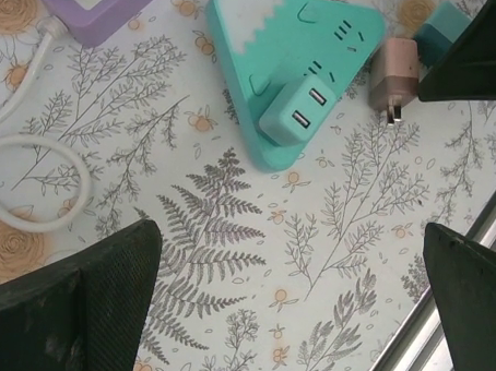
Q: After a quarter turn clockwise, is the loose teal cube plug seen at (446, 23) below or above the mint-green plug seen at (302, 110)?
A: below
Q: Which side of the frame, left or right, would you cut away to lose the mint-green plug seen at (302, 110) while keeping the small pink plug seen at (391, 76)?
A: left
